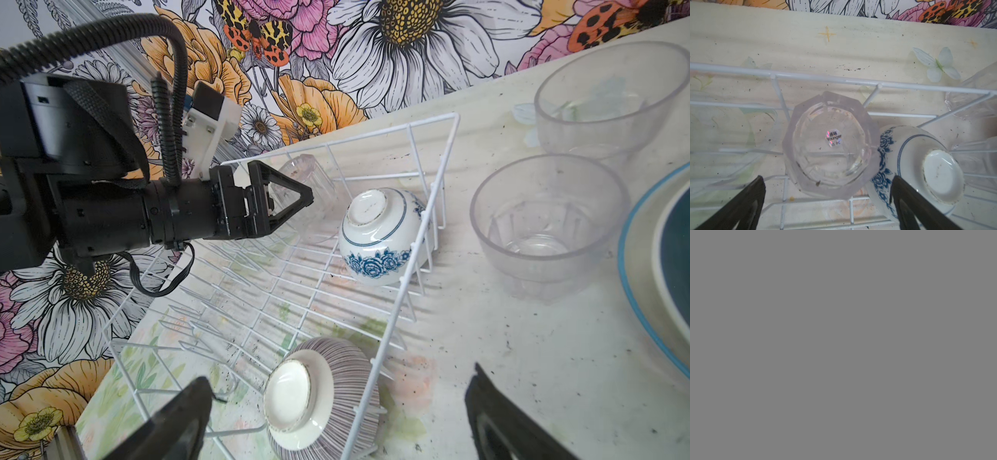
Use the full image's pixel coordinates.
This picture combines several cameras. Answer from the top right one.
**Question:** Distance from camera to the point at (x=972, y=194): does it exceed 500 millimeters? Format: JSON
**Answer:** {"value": false}

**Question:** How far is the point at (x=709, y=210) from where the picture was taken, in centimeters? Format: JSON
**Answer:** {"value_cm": 13.7}

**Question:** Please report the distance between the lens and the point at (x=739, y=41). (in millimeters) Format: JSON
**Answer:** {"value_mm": 196}

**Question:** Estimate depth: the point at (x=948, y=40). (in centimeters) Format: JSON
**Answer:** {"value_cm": 34.0}

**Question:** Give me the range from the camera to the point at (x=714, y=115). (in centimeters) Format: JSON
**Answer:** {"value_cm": 16.1}

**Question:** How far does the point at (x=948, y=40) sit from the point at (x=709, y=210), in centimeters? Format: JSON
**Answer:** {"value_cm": 53.3}

